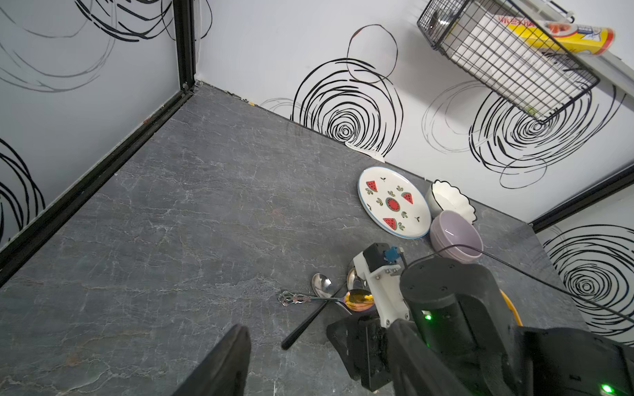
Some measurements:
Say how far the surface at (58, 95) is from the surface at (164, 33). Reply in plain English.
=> The Euclidean distance from the surface at (58, 95) to the surface at (164, 33) measures 25.7 cm.
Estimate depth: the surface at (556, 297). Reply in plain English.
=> The image puts the surface at (556, 297) at a depth of 60.2 cm.
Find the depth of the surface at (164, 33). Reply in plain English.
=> From the lens, the surface at (164, 33) is about 49.8 cm away.
